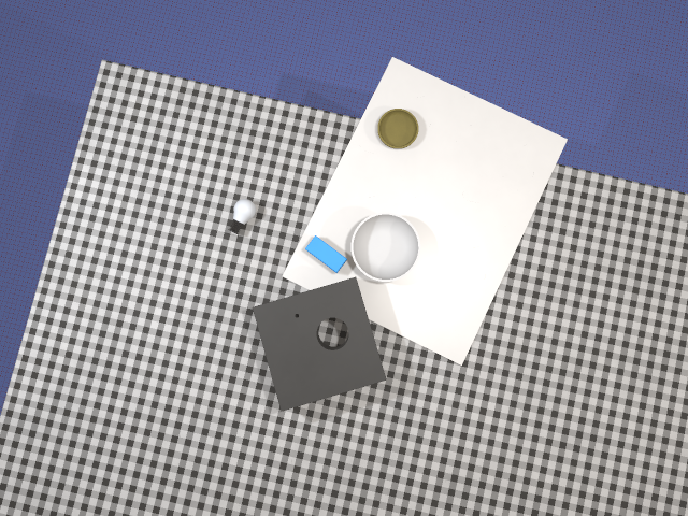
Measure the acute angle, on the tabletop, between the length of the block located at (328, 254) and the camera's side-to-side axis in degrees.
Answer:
37°
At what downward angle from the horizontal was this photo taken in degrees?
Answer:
86°
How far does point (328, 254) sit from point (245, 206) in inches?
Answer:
5.2 inches
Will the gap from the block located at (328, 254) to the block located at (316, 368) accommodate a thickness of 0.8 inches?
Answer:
nope
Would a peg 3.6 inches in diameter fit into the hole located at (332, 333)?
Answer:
nope
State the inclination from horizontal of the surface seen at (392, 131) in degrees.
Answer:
0°
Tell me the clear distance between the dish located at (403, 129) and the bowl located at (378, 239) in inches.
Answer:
3.8 inches
